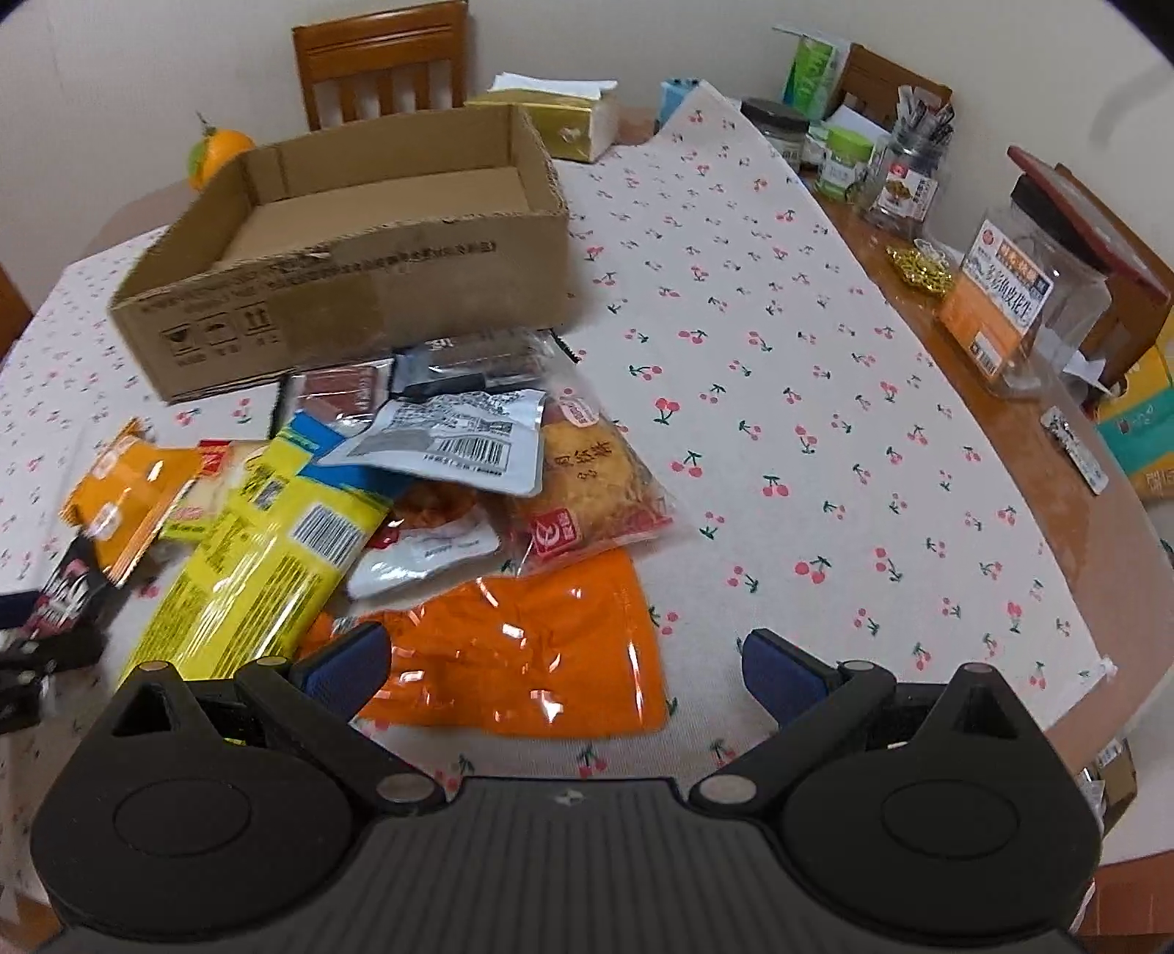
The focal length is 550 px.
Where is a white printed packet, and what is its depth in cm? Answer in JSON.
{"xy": [475, 439], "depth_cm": 19.0}
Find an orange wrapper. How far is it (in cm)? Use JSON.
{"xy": [556, 654], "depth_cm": 18.6}
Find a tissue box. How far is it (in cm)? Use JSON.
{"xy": [577, 127], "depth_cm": 41.5}
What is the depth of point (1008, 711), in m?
0.062
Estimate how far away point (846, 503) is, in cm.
24.0
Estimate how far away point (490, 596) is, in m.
0.199
